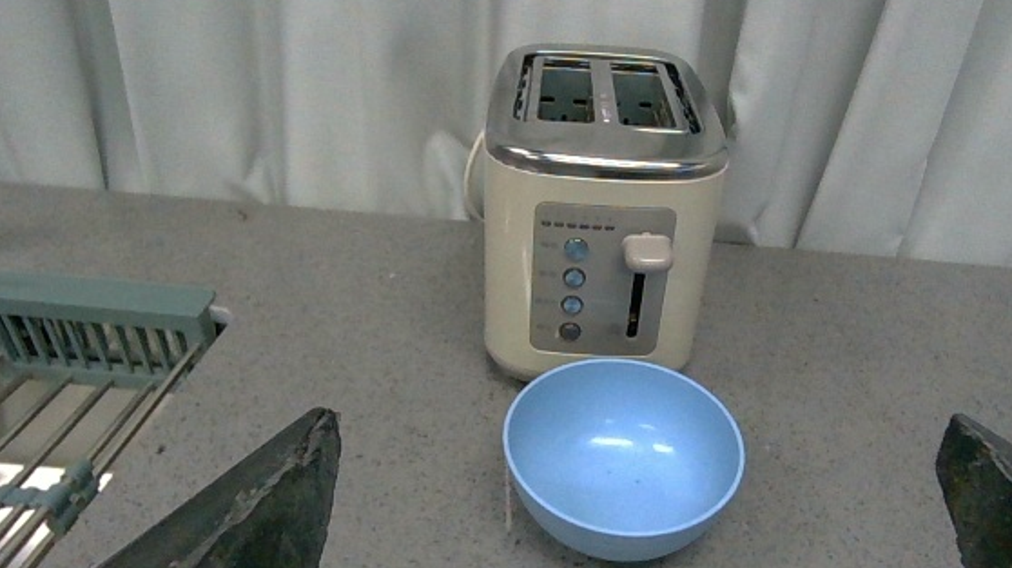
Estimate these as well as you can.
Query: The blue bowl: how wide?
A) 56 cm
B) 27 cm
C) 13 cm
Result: C) 13 cm
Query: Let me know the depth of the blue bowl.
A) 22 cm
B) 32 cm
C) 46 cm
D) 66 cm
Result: C) 46 cm
